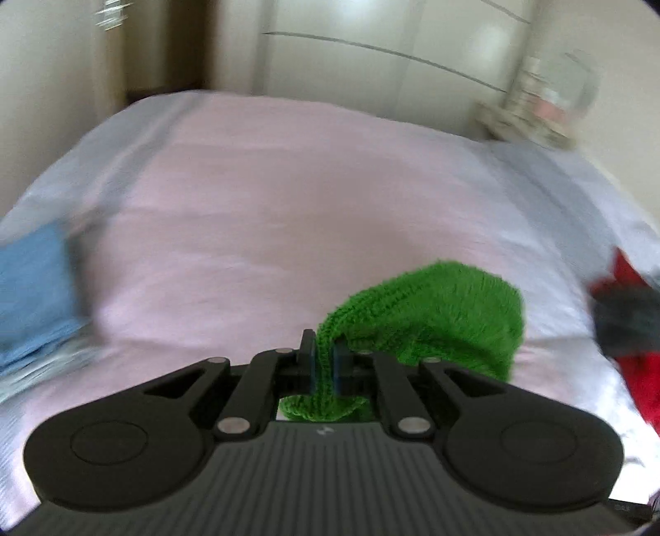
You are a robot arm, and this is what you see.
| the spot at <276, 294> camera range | 45cm |
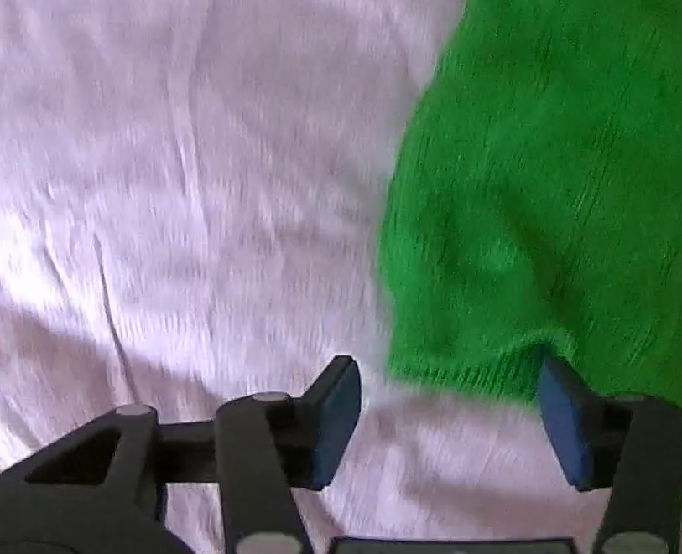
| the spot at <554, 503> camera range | 31cm |
